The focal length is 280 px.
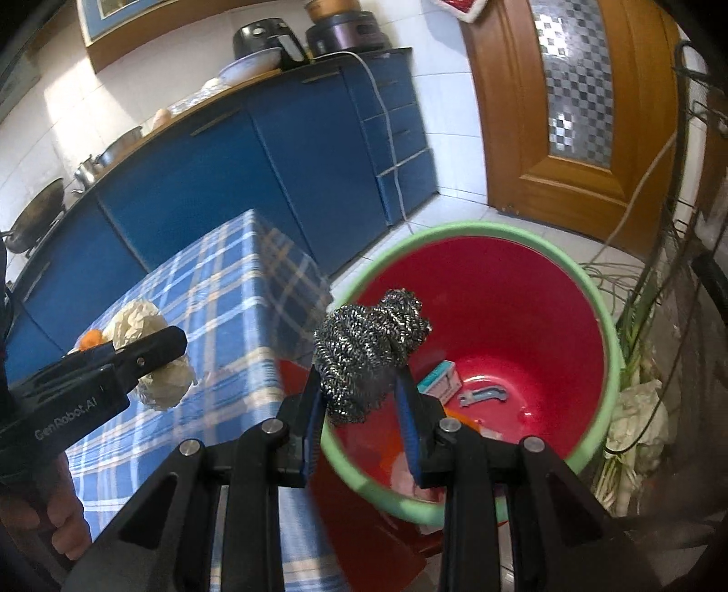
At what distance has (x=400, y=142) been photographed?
1.04 meters

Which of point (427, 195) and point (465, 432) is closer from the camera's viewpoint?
point (465, 432)

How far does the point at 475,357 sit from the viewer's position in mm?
381

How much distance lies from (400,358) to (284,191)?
0.82 m

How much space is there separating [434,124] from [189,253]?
1.17m

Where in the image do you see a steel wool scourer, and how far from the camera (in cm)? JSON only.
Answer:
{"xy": [369, 351], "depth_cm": 10.8}

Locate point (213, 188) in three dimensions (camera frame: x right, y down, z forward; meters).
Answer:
(-0.402, -0.307, 0.640)

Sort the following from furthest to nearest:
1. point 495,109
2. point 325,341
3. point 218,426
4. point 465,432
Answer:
point 495,109, point 218,426, point 325,341, point 465,432

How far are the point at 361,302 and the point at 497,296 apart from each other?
5.92 inches

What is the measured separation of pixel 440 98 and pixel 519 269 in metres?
1.12

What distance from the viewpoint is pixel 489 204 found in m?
1.14

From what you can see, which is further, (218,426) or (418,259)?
(418,259)

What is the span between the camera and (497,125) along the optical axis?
2.660ft

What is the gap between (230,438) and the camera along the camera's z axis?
156mm

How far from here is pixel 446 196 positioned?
132.8 centimetres

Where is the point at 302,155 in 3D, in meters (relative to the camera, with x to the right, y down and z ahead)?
(-0.185, -0.461, 0.785)

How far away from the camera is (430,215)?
1.25 m

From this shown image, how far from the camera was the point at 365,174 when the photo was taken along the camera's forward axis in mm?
992

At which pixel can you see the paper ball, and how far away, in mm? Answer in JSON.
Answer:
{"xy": [166, 384], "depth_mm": 124}
